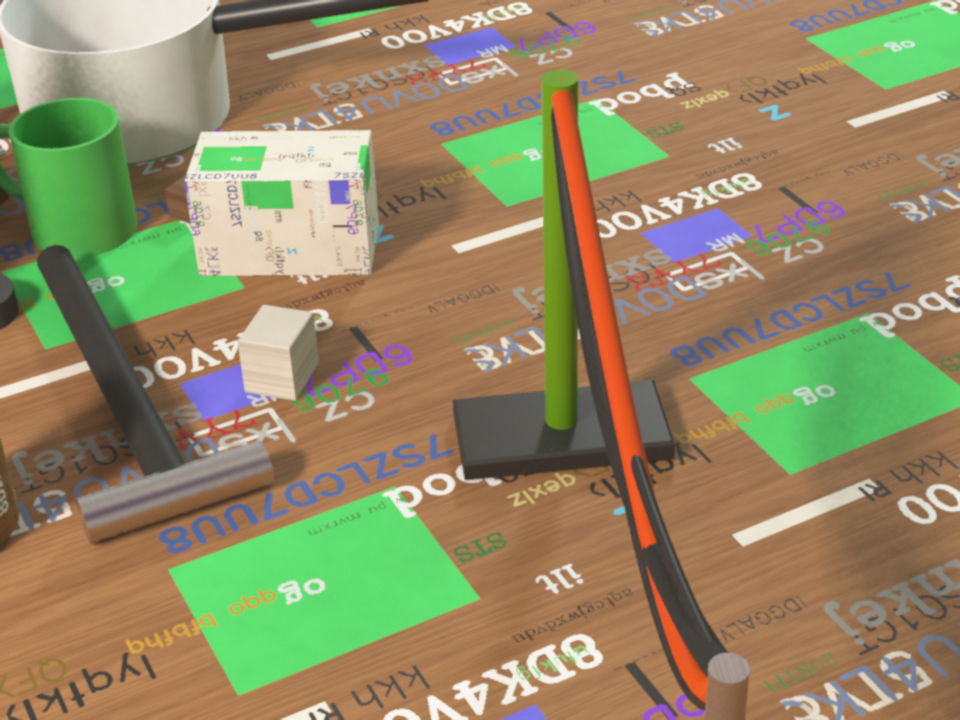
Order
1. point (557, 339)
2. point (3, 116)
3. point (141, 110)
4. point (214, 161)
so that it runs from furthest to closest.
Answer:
point (3, 116)
point (141, 110)
point (214, 161)
point (557, 339)

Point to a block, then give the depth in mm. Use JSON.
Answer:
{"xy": [278, 352], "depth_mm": 1054}

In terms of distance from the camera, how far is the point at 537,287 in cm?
116.6

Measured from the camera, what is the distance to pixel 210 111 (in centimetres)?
134.3

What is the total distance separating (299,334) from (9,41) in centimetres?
40.0

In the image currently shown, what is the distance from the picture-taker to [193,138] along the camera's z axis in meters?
1.337

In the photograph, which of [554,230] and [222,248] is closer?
[554,230]

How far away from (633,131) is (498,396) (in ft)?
1.200

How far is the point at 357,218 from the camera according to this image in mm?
1157

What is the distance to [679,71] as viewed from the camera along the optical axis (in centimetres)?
141.1

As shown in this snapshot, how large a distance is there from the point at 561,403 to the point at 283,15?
45.7 centimetres

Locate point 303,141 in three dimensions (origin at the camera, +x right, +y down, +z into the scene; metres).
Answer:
(-0.122, -0.151, 1.180)

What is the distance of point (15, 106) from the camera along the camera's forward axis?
140.0cm

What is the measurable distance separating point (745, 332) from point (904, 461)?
0.504ft

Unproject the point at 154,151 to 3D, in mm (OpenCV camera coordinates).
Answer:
(-251, -161, 1321)

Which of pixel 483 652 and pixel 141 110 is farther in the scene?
pixel 141 110

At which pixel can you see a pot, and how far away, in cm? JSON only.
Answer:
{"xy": [149, 76], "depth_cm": 128.3}

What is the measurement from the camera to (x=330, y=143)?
3.862 ft

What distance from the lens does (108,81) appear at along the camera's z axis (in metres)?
1.275
